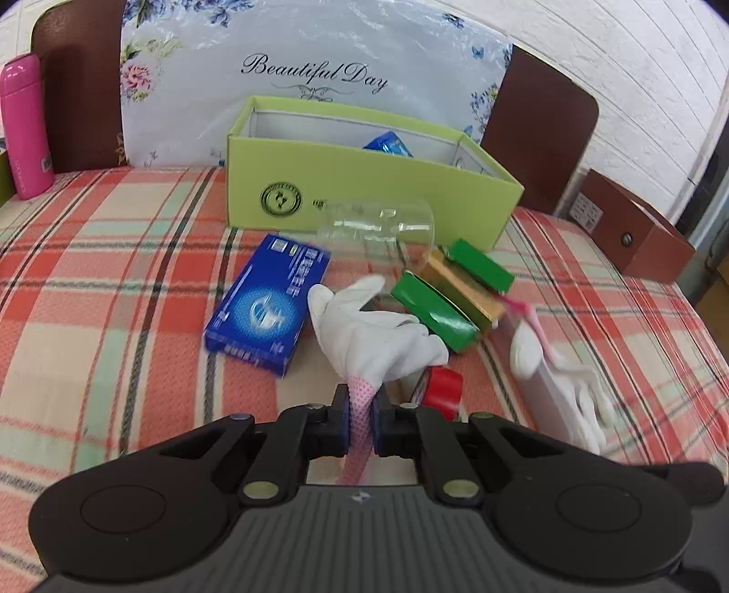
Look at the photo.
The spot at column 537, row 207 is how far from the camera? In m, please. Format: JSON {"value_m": 0.519}
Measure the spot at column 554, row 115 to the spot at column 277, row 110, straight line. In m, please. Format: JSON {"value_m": 0.402}
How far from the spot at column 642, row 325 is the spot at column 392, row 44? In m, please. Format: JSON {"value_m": 0.505}
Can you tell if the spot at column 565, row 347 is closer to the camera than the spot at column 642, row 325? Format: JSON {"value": true}
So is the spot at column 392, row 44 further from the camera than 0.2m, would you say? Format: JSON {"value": true}
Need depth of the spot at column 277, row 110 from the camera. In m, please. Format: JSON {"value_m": 0.341}
